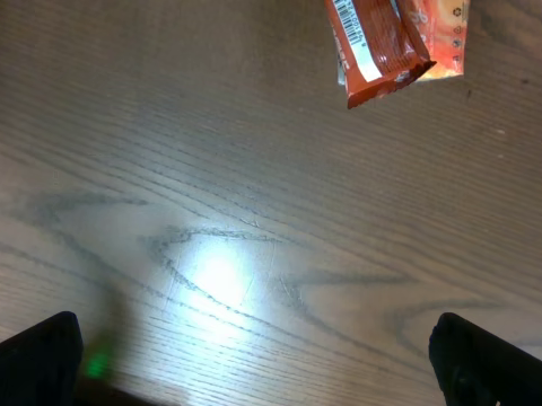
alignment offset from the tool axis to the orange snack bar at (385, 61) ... Right 0.071m and up 0.055m.
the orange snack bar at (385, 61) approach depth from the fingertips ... 0.138m.
